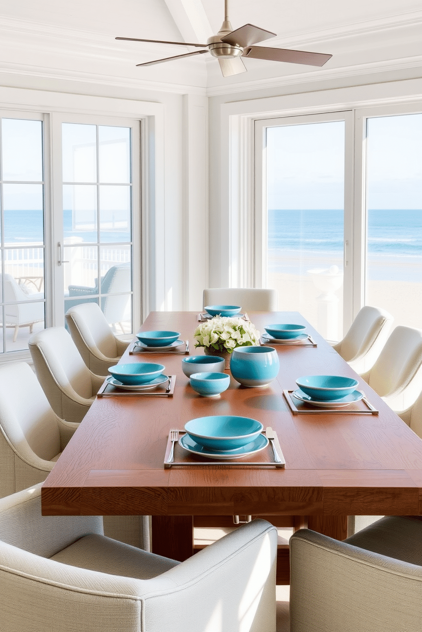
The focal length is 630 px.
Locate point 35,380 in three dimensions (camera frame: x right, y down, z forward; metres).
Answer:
(-0.60, 0.22, 2.16)

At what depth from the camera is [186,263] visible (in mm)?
5129

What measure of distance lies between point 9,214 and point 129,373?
263cm

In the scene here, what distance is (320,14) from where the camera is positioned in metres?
4.16

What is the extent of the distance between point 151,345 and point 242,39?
1.31 meters

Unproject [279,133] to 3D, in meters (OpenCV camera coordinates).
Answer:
(0.55, -1.46, 5.02)

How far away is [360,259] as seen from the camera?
4.60m

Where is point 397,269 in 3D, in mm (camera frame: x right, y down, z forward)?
(1339, -334, 4492)

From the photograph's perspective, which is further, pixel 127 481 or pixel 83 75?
pixel 83 75

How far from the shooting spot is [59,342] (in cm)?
271

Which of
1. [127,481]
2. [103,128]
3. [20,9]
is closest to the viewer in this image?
[127,481]

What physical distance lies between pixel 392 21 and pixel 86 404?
10.0 feet

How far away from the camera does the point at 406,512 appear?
53.5 inches

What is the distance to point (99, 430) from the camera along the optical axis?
67.0 inches

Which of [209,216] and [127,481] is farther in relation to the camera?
[209,216]

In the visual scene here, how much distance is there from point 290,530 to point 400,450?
149cm

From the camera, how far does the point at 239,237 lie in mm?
5180

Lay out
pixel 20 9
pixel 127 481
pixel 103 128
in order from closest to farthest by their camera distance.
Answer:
1. pixel 127 481
2. pixel 20 9
3. pixel 103 128

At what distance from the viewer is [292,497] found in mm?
1341

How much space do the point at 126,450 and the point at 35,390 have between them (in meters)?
0.72

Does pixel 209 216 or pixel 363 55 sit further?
pixel 209 216

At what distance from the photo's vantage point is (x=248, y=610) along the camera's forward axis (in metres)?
1.20

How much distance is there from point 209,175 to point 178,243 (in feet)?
2.06
